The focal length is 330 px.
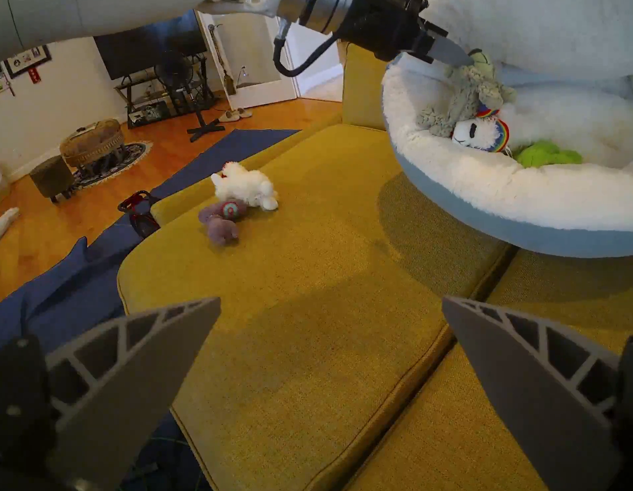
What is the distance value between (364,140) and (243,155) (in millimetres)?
1897

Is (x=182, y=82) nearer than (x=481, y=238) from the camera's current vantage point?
No

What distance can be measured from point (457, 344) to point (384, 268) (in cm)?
13.3

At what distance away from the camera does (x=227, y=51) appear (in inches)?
132.70

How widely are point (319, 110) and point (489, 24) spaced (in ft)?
9.299

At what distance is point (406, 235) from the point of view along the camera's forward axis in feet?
1.563

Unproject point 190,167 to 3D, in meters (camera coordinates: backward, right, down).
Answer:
(-2.521, -1.013, -0.611)

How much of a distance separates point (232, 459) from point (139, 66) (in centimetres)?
478.6

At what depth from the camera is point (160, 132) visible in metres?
3.592

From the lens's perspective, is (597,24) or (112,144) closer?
(597,24)

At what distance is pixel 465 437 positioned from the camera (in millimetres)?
280

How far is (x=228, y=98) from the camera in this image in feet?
11.830

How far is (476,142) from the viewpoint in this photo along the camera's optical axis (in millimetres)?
364

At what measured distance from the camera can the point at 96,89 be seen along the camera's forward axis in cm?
392.8

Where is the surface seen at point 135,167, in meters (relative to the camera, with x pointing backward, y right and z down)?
(-2.932, -1.715, -0.714)

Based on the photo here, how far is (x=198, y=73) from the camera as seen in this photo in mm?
3801

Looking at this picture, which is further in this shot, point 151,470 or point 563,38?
point 151,470

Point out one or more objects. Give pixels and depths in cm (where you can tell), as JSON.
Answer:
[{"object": "grey-beige plush", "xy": [463, 93]}, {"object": "white llama", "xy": [476, 134], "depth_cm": 36.3}, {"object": "green cactus", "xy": [548, 156]}]
